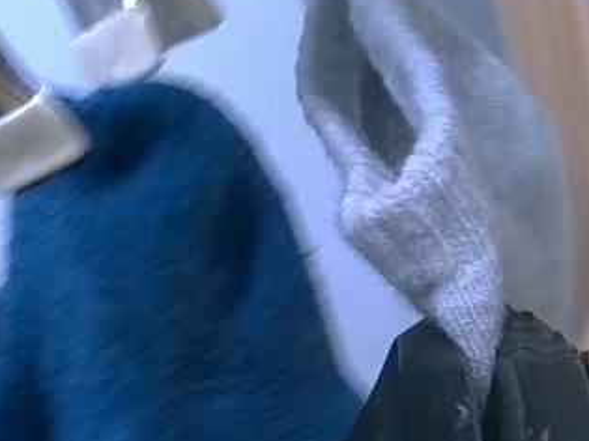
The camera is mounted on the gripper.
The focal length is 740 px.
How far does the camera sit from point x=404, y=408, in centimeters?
Point x=404, y=408 sits about 6.8 cm away.
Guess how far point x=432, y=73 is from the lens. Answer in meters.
That's 0.094 m.
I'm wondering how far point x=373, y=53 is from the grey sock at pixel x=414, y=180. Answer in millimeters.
It comes to 27 mm.
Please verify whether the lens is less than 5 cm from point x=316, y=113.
no
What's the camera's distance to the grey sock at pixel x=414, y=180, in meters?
Maybe 0.083 m.
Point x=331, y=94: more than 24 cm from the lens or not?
no
